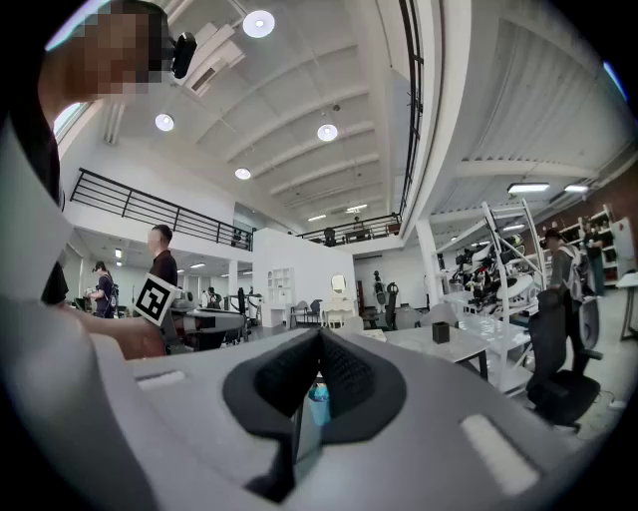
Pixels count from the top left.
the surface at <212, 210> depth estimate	4.81 meters
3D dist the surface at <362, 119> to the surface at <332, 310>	6.35 meters
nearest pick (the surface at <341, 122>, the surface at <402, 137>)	the surface at <402, 137>
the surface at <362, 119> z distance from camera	4.09 meters
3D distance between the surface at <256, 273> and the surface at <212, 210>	2.96 meters
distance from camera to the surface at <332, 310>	4.01 meters
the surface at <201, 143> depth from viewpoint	4.01 meters
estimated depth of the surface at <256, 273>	5.57 meters
